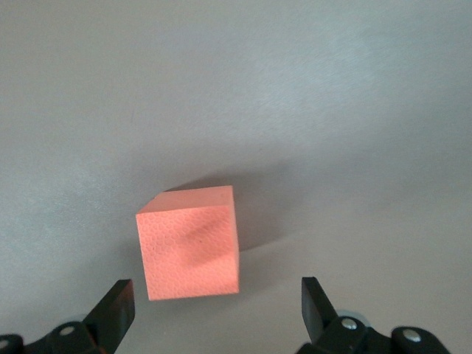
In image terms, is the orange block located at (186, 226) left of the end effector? yes
